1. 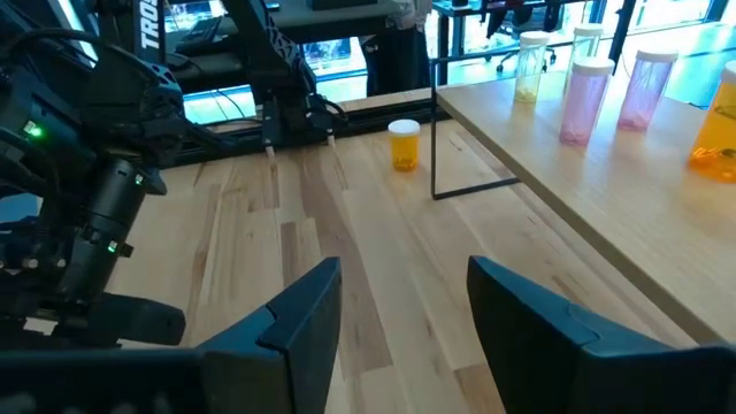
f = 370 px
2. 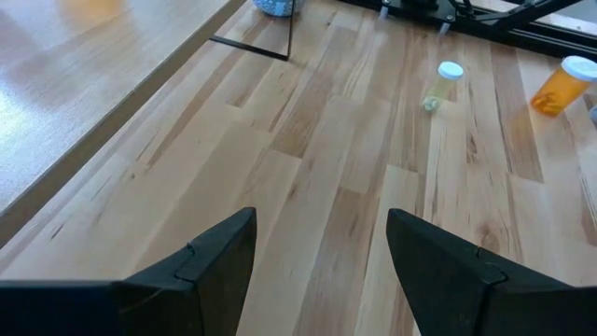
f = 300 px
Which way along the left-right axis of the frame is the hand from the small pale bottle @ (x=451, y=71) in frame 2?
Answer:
left
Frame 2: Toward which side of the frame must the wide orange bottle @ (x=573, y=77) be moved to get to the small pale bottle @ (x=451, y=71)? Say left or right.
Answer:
left
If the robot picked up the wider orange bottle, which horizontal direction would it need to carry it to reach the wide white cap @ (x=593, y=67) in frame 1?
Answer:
left
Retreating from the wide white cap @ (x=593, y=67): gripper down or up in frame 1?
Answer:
down
